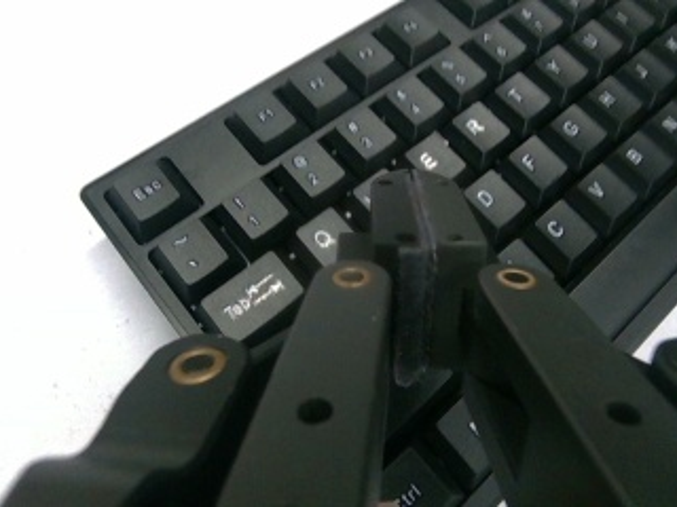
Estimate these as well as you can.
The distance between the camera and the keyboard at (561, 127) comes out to 13 cm.
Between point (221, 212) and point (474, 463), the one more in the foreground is point (474, 463).
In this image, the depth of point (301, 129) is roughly 13 cm.
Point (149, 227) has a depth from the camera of 12 cm.
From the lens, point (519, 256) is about 12 cm away.
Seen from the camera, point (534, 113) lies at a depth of 13 cm.
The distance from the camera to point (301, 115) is 14 cm.
